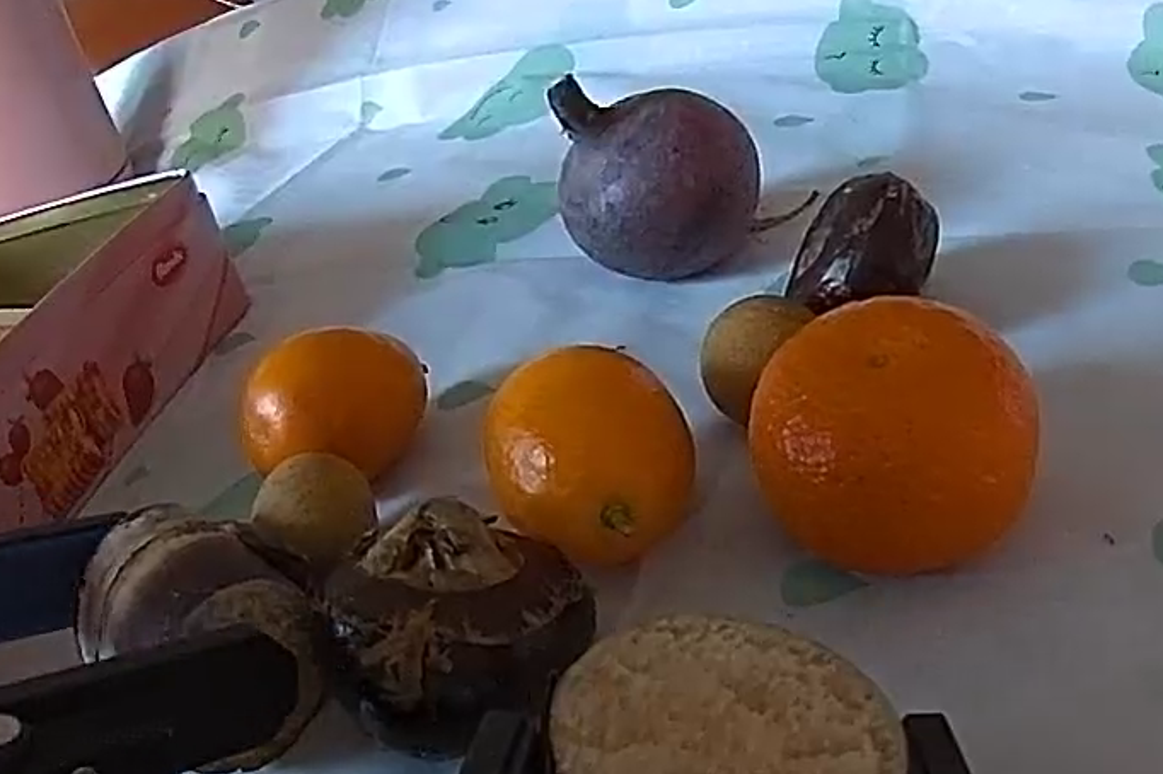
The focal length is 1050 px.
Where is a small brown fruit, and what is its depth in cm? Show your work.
Pixel: (737, 333)
Edge pixels: (712, 401), (776, 297)
Apparent span = √((776 - 712)² + (401 - 297)²) = 122 px
Actual span ≈ 2.4 cm
Distance from the camera = focal length × actual span / apparent span = 1050 × 2.4 / 122 = 20.7 cm
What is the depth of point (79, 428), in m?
0.235
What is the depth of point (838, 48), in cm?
38.8
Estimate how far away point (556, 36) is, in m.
0.423
